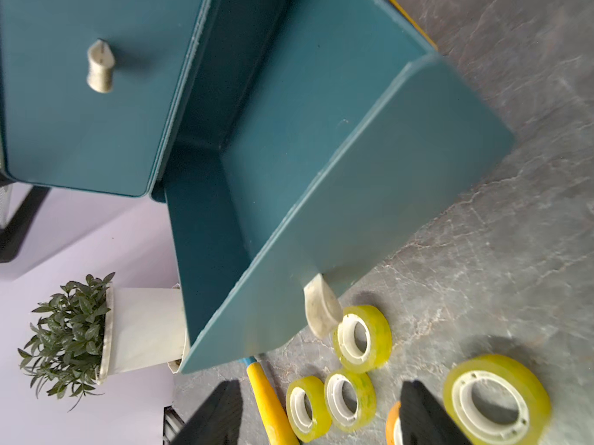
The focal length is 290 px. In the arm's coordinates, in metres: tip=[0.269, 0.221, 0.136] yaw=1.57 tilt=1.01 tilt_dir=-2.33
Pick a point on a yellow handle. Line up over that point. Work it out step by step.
Yellow handle: pixel (285, 443)
Where the gripper would land: (476, 348)
Gap right in the picture ≈ -0.181 m
Gap up in the picture ≈ -0.109 m
Picture right, in the arm's axes = (cos(yaw), sin(yaw)) = (cos(1.57), sin(1.57)) = (0.001, 1.000)
Picture up, in the arm's axes = (-sin(yaw), cos(yaw)) = (-1.000, 0.001)
Move = gap right · picture right + gap up · picture up = -0.181 · (0.001, 1.000) + (-0.109) · (-1.000, 0.001) = (0.109, -0.181) m
Goal = tip + move = (0.269, 0.221) + (0.109, -0.181) = (0.378, 0.040) m
Distance to move = √(0.109² + (-0.181)²) = 0.211 m
Lined up before moving (within 0.02 m)? 0.211 ≥ 0.02, so no
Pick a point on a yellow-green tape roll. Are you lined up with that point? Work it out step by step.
Yellow-green tape roll: pixel (359, 361)
Where the gripper would land: (476, 348)
Gap right in the picture ≈ -0.079 m
Gap up in the picture ≈ -0.018 m
Picture right, in the arm's axes = (cos(yaw), sin(yaw)) = (cos(1.57), sin(1.57)) = (0.001, 1.000)
Picture up, in the arm's axes = (-sin(yaw), cos(yaw)) = (-1.000, 0.001)
Move = gap right · picture right + gap up · picture up = -0.079 · (0.001, 1.000) + (-0.018) · (-1.000, 0.001) = (0.018, -0.079) m
Goal = tip + move = (0.269, 0.221) + (0.018, -0.079) = (0.287, 0.142) m
Distance to move = √(0.018² + (-0.079)²) = 0.081 m
Lined up (within 0.02 m)? 0.081 ≥ 0.02, so no
